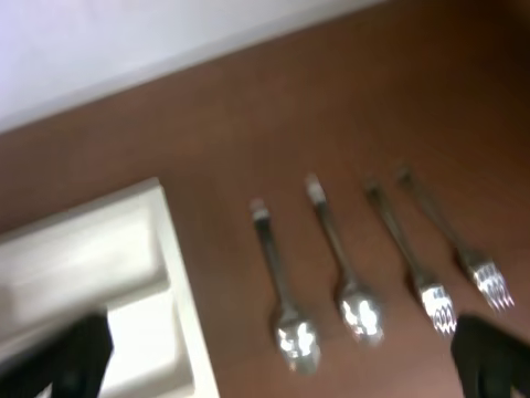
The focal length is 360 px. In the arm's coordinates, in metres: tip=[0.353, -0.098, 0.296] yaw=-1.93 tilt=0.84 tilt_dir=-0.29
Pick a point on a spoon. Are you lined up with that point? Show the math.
Spoon: at (358, 303)
Going straight down, the gripper lands at: (300, 346)
Offset right in the picture ≈ 0.064 m
Offset up in the picture ≈ 0.045 m
Picture right, in the arm's axes = (cos(yaw), sin(yaw)) = (cos(-1.93), sin(-1.93)) = (-0.352, -0.936)
Picture up, in the arm's axes = (-sin(yaw), cos(yaw)) = (0.936, -0.352)
Move = offset right * picture right + offset up * picture up = 0.064 * (-0.352, -0.936) + 0.045 * (0.936, -0.352) = (0.020, -0.076) m
Goal = tip + move = (0.353, -0.098) + (0.020, -0.076) = (0.373, -0.174) m
Distance to move = sqrt(0.020^2 + (-0.076)^2) = 0.079 m
Lined up (within 0.02 m)? 0.079 >= 0.02, so no
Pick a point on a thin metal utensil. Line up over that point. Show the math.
Thin metal utensil: at (480, 269)
Going straight down, the gripper lands at: (300, 346)
Offset right in the picture ≈ 0.197 m
Offset up in the picture ≈ 0.079 m
Picture right, in the arm's axes = (cos(yaw), sin(yaw)) = (cos(-1.93), sin(-1.93)) = (-0.352, -0.936)
Picture up, in the arm's axes = (-sin(yaw), cos(yaw)) = (0.936, -0.352)
Move = offset right * picture right + offset up * picture up = 0.197 * (-0.352, -0.936) + 0.079 * (0.936, -0.352) = (0.005, -0.212) m
Goal = tip + move = (0.353, -0.098) + (0.005, -0.212) = (0.358, -0.310) m
Distance to move = sqrt(0.005^2 + (-0.212)^2) = 0.212 m
Already lined up (within 0.02 m)? 0.212 >= 0.02, so no
